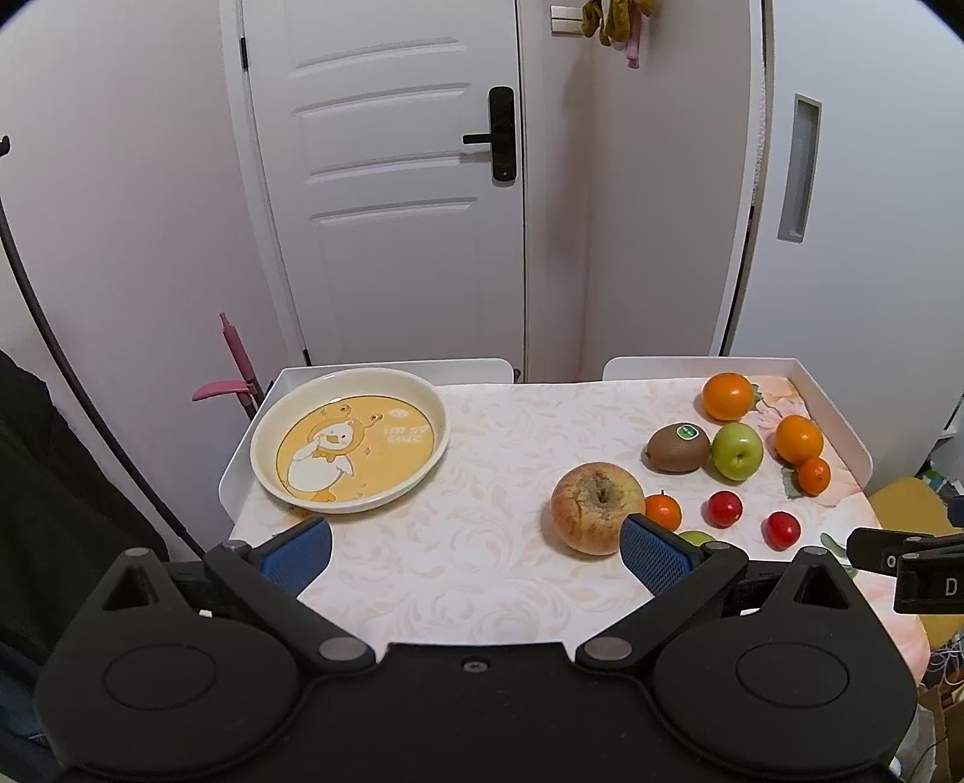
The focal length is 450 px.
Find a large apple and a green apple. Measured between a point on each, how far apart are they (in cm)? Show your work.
Large apple: pixel (594, 496), depth ≈ 31.8 cm
Green apple: pixel (738, 447), depth ≈ 36.7 cm
Difference across the image ≈ 16.0 cm
Depth difference = 36.7 - 31.8 = 4.9 cm
Total distance = √(difference across the image² + depth difference²) = √(16.0² + 4.9²) = 16.7 cm
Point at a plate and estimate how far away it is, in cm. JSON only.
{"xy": [353, 438], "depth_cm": 45.5}
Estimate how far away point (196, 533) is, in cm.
92.1
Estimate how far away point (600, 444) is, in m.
0.442
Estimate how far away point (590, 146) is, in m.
1.066
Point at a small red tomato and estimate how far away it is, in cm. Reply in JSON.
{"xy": [724, 506], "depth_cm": 34.0}
